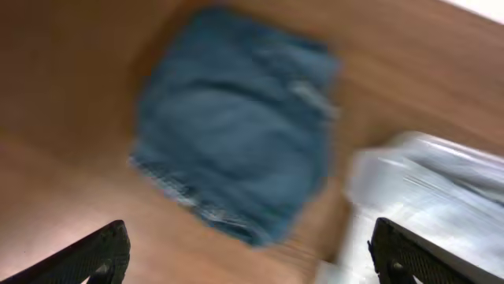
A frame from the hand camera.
Any idea how wide the blue cloth at pixel (x=231, y=149) is?
A) 31.2 inches
B) 14.2 inches
C) 9.6 inches
D) 21.1 inches
C
